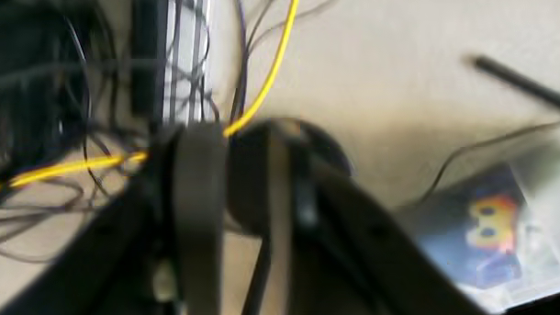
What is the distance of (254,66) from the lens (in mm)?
778

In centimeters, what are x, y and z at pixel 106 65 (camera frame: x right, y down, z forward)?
(-27.9, -14.6, 79.5)

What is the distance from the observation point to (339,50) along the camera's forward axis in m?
0.75

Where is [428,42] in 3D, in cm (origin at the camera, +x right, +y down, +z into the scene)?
(20.4, -15.9, 73.0)

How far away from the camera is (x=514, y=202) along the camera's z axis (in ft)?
2.29

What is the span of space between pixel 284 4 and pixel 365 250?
697 mm

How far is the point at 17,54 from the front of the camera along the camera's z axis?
0.62 meters

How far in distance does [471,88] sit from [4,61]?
0.63 meters

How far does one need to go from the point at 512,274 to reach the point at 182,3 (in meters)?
0.57

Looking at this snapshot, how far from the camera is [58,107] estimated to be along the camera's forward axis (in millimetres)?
752

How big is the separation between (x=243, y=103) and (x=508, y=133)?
39.5cm

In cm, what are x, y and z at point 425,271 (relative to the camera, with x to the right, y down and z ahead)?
(2.1, 1.7, 7.5)

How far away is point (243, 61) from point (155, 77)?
140mm

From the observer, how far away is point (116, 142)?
2.724ft

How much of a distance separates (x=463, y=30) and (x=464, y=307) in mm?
715

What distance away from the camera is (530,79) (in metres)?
0.73

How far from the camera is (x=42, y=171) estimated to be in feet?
2.48

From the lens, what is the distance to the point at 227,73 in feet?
2.58
